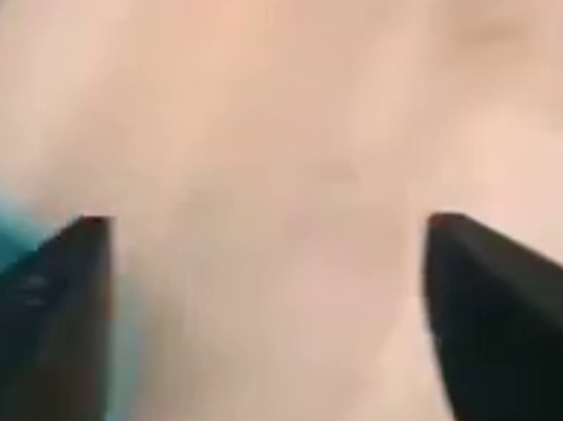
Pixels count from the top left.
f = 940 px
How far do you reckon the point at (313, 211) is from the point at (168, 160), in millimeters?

59mm.

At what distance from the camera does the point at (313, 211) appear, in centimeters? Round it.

34cm.

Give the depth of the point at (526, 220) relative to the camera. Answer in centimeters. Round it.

33cm.

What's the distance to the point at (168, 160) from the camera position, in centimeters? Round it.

36cm.

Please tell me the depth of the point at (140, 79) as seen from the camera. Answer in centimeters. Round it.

37cm.

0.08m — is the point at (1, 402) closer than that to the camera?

Yes.

